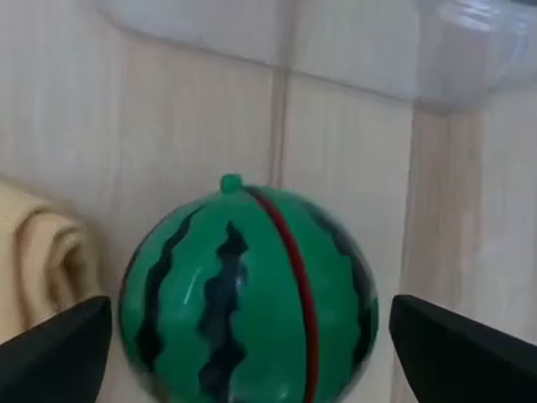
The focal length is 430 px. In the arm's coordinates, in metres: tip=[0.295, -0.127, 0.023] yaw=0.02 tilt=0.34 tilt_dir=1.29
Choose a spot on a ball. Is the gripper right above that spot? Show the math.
Ball: at (249, 299)
Going straight down, the gripper lands at: (255, 318)
Gap right in the image ≈ -0.006 m
Gap up in the image ≈ 0.009 m
Image right, in the arm's axes = (cos(yaw), sin(yaw)) = (cos(0.02), sin(0.02)) = (1.000, 0.020)
Image up, in the arm's axes = (-sin(yaw), cos(yaw)) = (-0.020, 1.000)
Move = gap right × image right + gap up × image up = -0.006 × (1.000, 0.020) + 0.009 × (-0.020, 1.000) = (-0.006, 0.009) m
Goal = tip + move = (0.295, -0.127) + (-0.006, 0.009) = (0.289, -0.118) m
Length of the move = √((-0.006)² + 0.009²) = 0.011 m
Lined up (within 0.02 m)? 0.011 < 0.02, so yes
